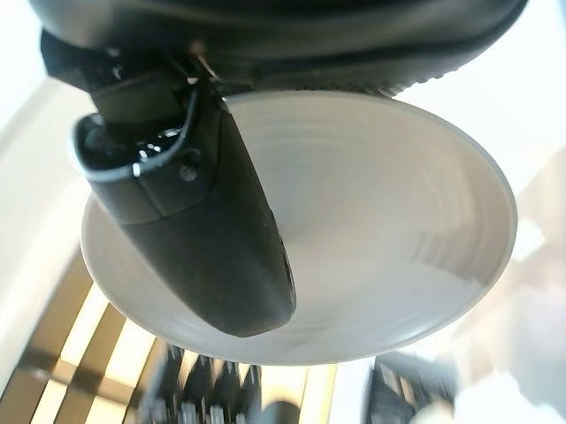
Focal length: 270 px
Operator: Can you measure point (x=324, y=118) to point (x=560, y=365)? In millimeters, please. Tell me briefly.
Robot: distance from point (x=324, y=118) to point (x=560, y=365) is roughly 214mm
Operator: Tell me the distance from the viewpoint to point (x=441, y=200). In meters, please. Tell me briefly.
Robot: Relative to the camera, point (x=441, y=200) sits at a depth of 0.122m.
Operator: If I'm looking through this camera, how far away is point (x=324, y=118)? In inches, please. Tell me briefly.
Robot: Measured from the camera, point (x=324, y=118) is 3.4in away.
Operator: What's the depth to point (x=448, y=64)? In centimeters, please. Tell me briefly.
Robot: The estimated depth of point (x=448, y=64) from the camera is 5.8cm.
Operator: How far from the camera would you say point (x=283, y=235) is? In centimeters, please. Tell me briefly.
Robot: The z-distance from the camera to point (x=283, y=235) is 14.5cm.
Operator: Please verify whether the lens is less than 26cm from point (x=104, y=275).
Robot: Yes.
